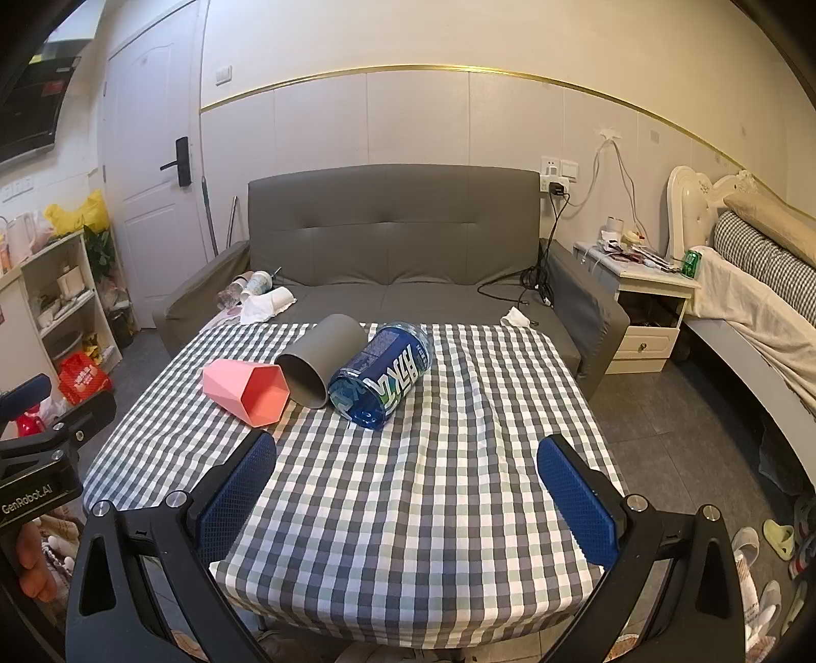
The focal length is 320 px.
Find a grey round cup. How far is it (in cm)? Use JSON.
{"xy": [322, 357], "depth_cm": 30.2}
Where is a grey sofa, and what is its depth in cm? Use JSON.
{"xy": [398, 245], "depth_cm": 110.5}
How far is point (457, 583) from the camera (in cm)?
16.8
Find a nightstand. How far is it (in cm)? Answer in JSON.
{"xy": [653, 301], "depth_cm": 112.1}
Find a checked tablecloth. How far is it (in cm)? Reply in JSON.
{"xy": [459, 459], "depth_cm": 26.7}
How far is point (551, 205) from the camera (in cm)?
106.8
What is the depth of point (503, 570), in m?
0.173
